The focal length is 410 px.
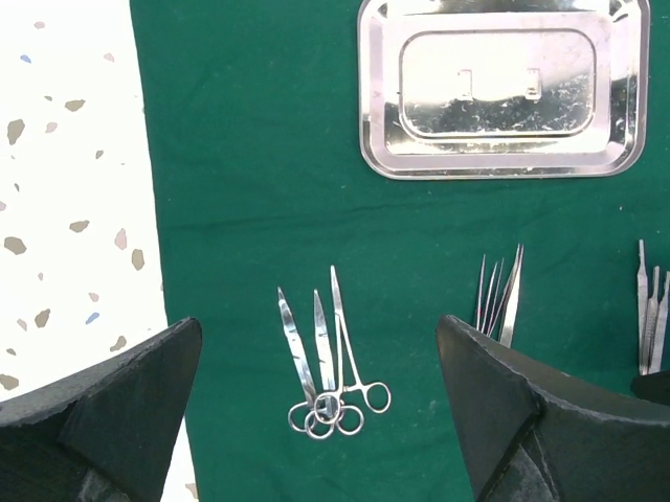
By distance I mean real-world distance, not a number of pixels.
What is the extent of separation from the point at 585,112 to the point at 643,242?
0.128 meters

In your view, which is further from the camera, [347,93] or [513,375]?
[347,93]

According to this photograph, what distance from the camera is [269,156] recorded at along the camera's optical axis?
0.360 metres

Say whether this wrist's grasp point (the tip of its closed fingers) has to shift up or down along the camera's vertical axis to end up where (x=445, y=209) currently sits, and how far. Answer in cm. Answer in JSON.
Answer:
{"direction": "up", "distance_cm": 6.4}

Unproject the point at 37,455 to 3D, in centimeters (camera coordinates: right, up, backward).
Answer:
(-5.0, -3.3, -6.6)

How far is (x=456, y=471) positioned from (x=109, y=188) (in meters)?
0.411

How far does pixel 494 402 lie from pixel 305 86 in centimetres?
32.5

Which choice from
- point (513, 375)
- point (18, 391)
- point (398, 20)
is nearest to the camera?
point (513, 375)

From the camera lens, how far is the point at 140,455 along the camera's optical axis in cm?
10.1

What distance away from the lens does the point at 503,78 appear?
1.167 ft

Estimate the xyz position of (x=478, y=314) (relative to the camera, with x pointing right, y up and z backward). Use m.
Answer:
(0.123, -0.054, -0.364)

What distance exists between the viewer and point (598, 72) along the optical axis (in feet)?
1.164

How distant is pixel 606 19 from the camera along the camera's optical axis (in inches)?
13.86

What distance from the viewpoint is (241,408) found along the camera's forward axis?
1.231 ft

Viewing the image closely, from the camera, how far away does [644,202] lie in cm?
36.2

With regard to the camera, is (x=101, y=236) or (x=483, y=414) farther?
(x=101, y=236)

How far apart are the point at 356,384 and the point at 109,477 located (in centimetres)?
30.2

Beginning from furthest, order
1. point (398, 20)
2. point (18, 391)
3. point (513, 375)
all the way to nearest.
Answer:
point (18, 391) > point (398, 20) > point (513, 375)

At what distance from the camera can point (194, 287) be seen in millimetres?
368

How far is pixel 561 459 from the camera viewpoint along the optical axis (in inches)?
2.69

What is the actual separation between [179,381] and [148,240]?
0.907 feet

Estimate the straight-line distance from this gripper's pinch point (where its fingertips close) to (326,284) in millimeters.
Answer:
219

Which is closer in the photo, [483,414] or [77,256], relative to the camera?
[483,414]

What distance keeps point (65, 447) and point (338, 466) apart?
1.149 feet

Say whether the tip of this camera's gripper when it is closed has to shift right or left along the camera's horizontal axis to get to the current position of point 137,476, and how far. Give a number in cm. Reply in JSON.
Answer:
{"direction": "left", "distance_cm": 4.2}

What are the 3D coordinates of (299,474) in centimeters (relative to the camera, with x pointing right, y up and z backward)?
(-3.9, -20.6, -37.9)

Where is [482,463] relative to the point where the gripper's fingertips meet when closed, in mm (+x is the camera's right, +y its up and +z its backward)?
(44, -30, 44)
